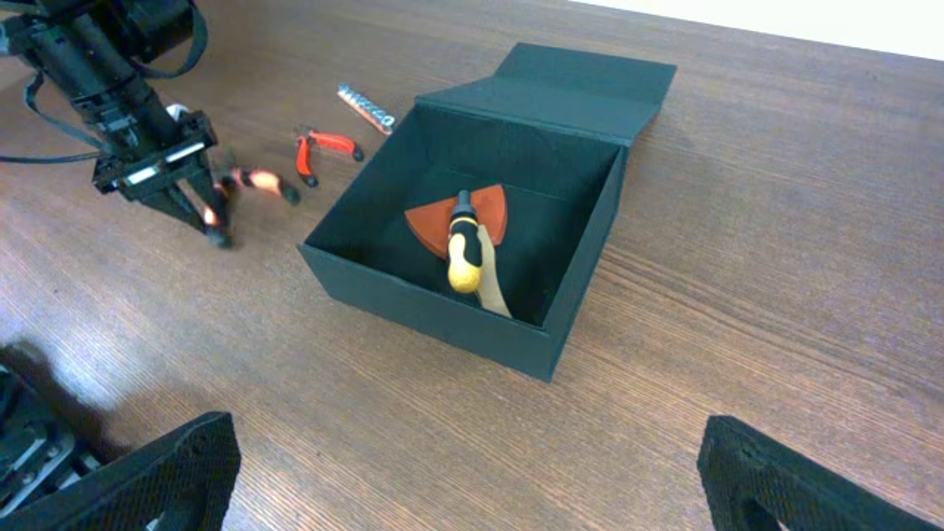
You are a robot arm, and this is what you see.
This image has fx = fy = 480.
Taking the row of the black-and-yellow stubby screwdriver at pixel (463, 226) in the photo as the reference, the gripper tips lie below it.
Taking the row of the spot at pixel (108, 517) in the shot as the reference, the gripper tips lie above it.
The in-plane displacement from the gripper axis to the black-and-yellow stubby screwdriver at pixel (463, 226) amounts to 0.005 m left and 0.064 m down.
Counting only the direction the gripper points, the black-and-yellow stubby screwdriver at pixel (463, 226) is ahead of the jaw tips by 0.298 m.
